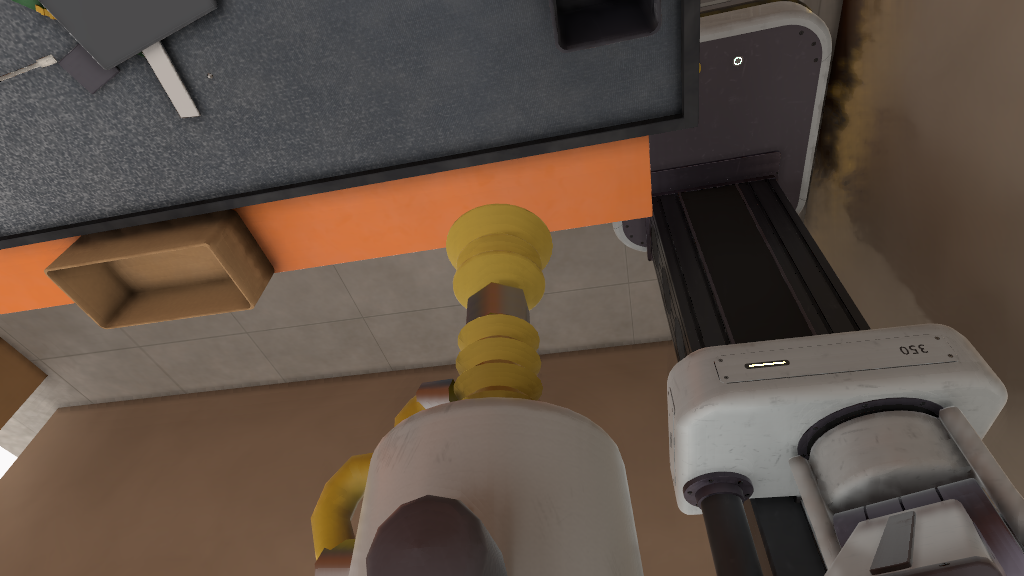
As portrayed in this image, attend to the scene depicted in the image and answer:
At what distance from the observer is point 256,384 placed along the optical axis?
92.01 inches

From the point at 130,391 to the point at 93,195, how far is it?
207.7 centimetres

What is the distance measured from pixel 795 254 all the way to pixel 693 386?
0.59 m

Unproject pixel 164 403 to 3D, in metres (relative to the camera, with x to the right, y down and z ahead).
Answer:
(-1.563, 0.520, 2.386)

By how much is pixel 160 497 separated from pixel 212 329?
649 millimetres

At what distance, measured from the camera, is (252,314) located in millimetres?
2040

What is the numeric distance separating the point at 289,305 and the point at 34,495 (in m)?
1.34

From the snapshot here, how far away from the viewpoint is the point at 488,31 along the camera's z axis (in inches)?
23.68

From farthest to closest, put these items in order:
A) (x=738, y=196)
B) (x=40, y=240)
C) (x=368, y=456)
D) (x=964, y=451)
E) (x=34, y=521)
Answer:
(x=34, y=521) → (x=738, y=196) → (x=40, y=240) → (x=964, y=451) → (x=368, y=456)

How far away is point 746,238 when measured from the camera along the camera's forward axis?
3.693ft

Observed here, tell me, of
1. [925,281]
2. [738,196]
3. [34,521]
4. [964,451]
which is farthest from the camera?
[34,521]

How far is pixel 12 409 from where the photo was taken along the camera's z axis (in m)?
2.20

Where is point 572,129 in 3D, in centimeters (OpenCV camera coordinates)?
(7.7, -20.2, 67.5)

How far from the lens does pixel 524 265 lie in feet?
0.36

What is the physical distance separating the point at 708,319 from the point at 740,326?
0.06 m

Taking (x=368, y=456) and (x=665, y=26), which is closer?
(x=368, y=456)

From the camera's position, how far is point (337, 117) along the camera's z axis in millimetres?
678

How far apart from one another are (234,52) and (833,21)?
1327 millimetres

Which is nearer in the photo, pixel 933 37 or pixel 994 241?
pixel 994 241

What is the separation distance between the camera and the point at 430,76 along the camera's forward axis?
2.093ft

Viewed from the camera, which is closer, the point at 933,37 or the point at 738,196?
the point at 933,37

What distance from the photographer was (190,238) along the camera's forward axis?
0.75 meters

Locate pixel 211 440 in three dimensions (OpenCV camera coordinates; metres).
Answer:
(-1.223, 0.621, 2.159)
